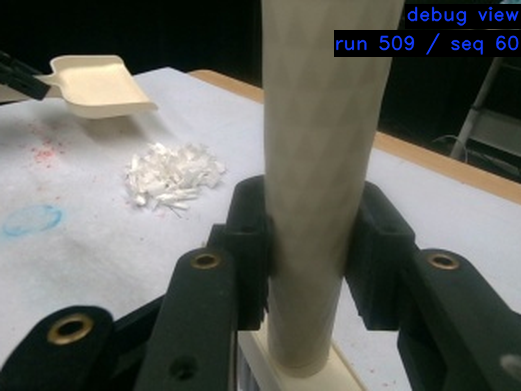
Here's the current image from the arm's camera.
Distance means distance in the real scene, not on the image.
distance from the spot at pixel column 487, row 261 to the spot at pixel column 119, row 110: 45 cm.
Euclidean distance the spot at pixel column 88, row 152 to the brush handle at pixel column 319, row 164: 45 cm.
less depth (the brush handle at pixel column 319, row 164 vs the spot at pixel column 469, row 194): The brush handle at pixel column 319, row 164.
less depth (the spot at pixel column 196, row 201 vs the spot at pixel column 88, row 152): The spot at pixel column 196, row 201.
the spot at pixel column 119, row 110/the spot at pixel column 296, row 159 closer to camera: The spot at pixel column 296, row 159.
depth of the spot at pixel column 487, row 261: 33 cm.
